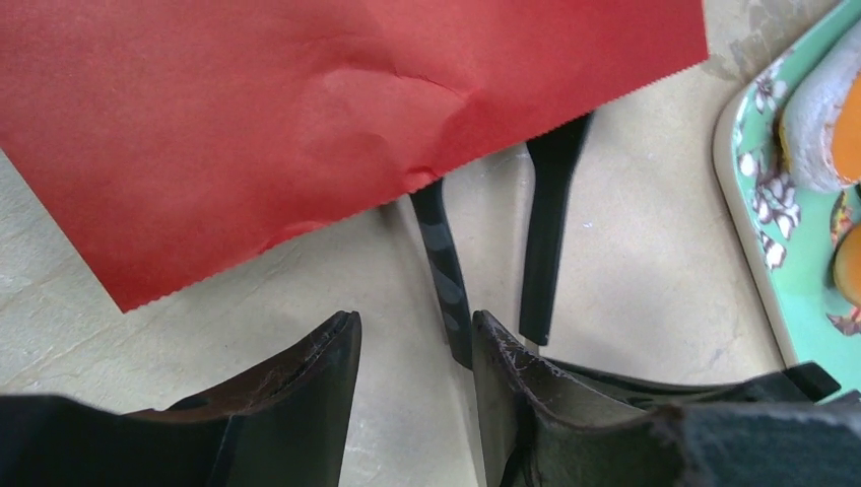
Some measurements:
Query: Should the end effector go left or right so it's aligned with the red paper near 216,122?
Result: left
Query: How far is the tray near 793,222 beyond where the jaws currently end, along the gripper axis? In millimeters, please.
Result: 136 millimeters
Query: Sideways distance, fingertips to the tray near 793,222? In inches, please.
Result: 10 inches to the right
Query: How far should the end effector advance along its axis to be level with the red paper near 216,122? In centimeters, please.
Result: 2 centimeters
